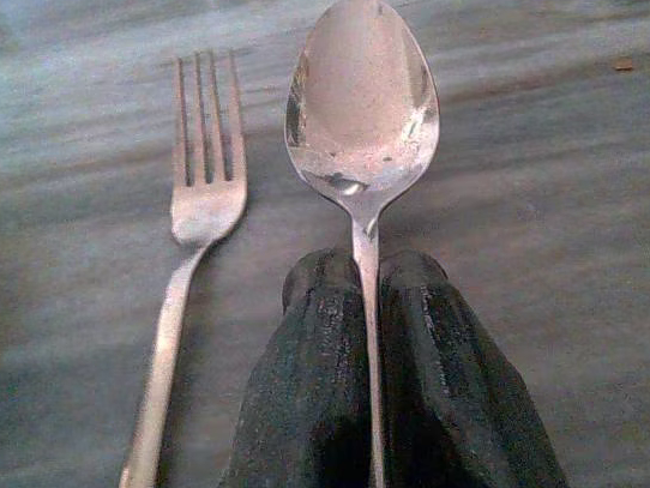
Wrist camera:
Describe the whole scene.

A shiny metal fork is on the left, and a metal spoon is beside it on the right. Two dark gripper fingers reach up from the bottom edge, on either side of the spoon's handle. Everything is seen against a grey background surface.

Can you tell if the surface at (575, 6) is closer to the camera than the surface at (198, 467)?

No.

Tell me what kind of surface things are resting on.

They are resting on a flat, greyish surface.

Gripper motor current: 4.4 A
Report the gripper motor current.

The gripper motor current is 4.4 A.

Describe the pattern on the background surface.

It has blurry lighter and darker streaks running across it.

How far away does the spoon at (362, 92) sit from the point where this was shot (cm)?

I'd say 12.5 cm.

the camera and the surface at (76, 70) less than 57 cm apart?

Yes.

